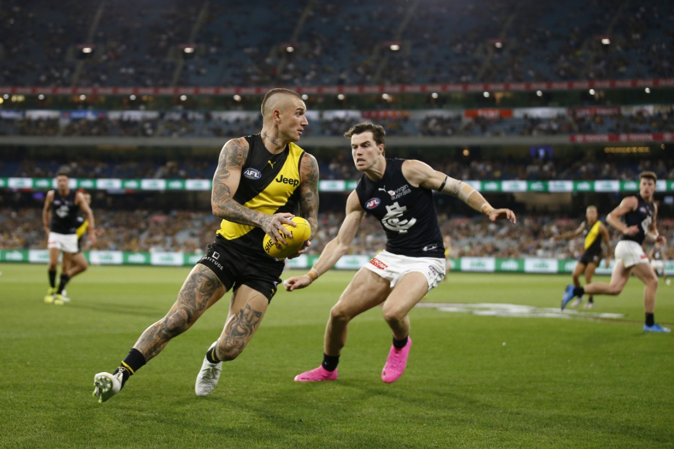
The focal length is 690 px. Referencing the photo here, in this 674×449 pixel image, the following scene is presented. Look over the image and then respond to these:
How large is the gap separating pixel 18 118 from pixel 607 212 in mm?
44561

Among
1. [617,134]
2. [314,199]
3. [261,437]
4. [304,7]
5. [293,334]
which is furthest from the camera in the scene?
[304,7]

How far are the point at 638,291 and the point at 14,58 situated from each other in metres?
50.3

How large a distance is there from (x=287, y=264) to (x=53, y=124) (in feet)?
83.1

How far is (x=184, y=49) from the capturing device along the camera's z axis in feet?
185

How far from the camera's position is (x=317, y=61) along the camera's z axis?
54.7m

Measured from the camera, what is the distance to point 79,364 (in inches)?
299

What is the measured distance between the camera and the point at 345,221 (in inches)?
289

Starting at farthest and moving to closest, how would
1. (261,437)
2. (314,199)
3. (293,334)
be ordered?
(293,334) → (314,199) → (261,437)

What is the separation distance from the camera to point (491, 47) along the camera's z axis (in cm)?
5319

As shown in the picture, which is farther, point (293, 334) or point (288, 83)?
point (288, 83)

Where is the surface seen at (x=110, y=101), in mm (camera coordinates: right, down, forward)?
(-18163, -9883, 55250)

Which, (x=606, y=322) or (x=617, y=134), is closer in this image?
(x=606, y=322)

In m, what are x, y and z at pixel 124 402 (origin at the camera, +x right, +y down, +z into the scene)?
(-1.79, 1.50, 5.82)

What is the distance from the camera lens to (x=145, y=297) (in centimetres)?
1795

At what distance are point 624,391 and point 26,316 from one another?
10.3 metres

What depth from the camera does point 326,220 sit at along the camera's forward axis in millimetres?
49250

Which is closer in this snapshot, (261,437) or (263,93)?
(261,437)

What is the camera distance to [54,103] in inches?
2162

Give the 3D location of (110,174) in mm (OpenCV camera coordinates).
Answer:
(-16992, -3748, 51688)

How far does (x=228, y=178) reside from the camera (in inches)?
220

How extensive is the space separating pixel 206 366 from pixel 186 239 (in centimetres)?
4208

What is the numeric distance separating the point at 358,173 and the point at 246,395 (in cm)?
4357
